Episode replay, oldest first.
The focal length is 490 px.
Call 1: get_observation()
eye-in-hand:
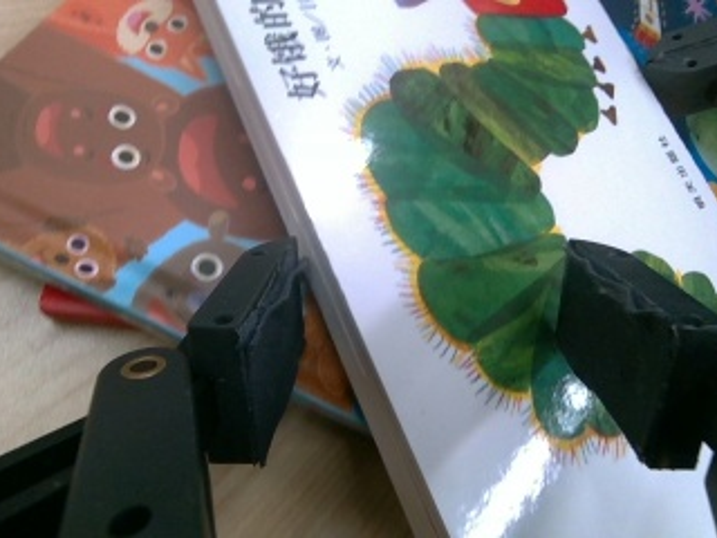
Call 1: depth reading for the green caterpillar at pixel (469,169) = 10.3 centimeters
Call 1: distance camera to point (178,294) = 10.2 centimeters
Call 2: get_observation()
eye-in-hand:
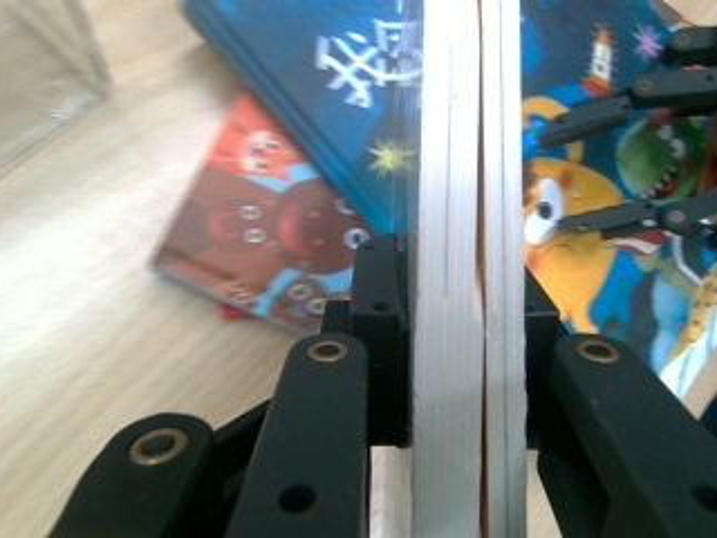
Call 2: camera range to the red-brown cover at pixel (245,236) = 20.1 centimeters
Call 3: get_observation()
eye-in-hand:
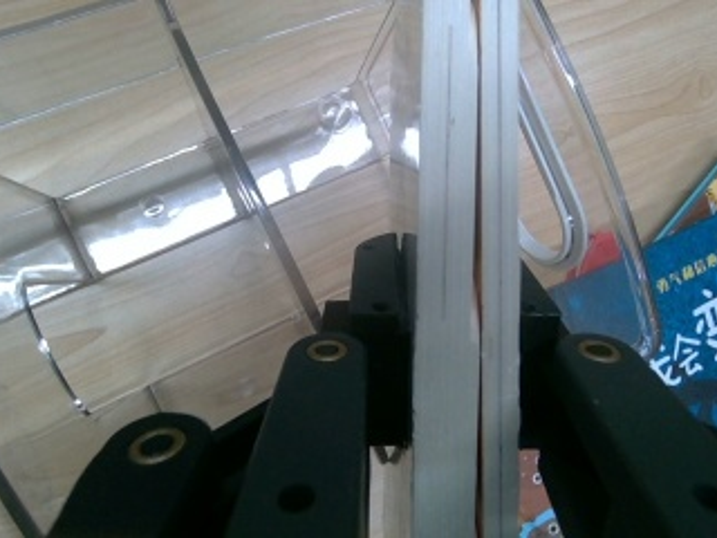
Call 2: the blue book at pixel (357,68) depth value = 21.3 centimeters
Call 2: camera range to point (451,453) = 7.1 centimeters
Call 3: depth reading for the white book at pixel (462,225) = 7.2 centimeters
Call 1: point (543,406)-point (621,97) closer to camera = point (543,406)
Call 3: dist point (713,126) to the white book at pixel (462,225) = 32.7 centimeters
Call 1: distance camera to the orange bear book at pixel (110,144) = 10.7 centimeters
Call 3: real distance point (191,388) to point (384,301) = 18.6 centimeters
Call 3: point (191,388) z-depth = 24.3 centimeters
